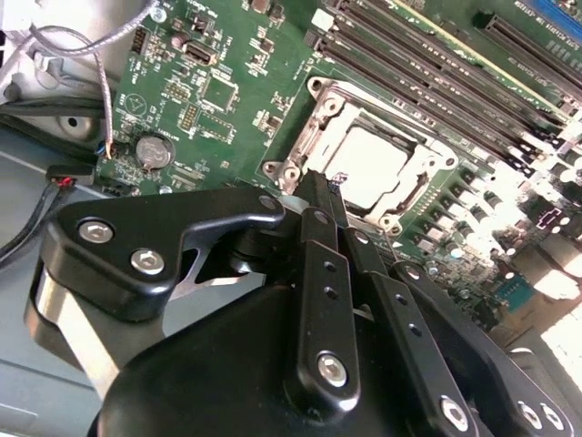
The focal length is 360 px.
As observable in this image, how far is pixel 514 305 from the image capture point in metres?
0.27

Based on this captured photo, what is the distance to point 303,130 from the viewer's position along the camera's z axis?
0.674ft

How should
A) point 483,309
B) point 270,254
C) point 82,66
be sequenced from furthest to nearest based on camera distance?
1. point 483,309
2. point 82,66
3. point 270,254

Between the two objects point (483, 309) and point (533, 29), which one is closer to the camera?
point (533, 29)

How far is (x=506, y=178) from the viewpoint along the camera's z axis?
0.23m

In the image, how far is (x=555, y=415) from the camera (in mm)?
82

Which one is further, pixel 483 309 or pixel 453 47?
pixel 483 309

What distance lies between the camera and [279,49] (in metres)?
0.19

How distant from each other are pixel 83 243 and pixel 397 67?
0.578 ft

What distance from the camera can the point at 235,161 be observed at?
22.1cm

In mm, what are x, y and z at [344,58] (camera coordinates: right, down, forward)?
(28, -83, 188)

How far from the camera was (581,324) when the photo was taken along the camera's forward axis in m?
0.22

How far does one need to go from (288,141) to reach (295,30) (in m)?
0.06

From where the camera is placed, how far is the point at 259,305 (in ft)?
0.26

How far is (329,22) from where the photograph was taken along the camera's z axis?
16.7 centimetres

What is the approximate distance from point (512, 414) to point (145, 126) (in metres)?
0.21

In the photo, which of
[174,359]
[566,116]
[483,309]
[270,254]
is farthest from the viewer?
[483,309]

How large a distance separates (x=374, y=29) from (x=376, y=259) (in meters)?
0.13

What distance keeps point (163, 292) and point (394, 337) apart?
0.165ft

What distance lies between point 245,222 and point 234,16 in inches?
5.17

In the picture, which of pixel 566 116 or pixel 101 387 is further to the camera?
pixel 566 116

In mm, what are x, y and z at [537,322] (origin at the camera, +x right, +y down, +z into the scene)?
(172, 74, 247)

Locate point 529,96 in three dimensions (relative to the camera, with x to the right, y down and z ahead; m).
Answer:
(0.129, -0.065, 0.191)
